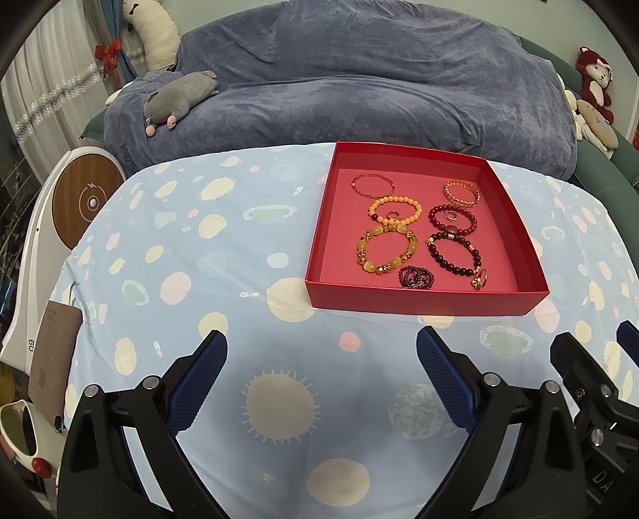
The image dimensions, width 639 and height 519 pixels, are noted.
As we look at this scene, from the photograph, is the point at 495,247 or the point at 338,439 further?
the point at 495,247

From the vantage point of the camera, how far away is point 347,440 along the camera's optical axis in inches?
6.25

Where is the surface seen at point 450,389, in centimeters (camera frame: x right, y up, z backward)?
(4.4, -4.4, -6.6)

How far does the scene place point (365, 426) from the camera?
0.16 metres

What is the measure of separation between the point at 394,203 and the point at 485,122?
0.74m

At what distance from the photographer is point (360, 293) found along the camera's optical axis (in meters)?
0.20

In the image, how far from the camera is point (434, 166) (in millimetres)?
331

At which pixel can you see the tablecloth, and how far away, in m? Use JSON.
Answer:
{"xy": [168, 248], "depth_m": 0.301}

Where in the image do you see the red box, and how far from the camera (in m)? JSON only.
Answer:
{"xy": [429, 304], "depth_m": 0.198}

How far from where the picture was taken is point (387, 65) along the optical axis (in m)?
0.83

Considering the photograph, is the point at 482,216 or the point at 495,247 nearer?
the point at 495,247

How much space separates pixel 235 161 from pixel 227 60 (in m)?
1.12

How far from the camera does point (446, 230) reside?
0.27m

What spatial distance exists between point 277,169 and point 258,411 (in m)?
0.35

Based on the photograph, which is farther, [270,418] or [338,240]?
[338,240]

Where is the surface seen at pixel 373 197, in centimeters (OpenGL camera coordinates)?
(7.2, 8.4, -31.9)

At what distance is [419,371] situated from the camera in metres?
0.19

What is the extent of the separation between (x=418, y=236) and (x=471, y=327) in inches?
4.87

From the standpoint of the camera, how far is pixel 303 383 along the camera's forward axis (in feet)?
0.63
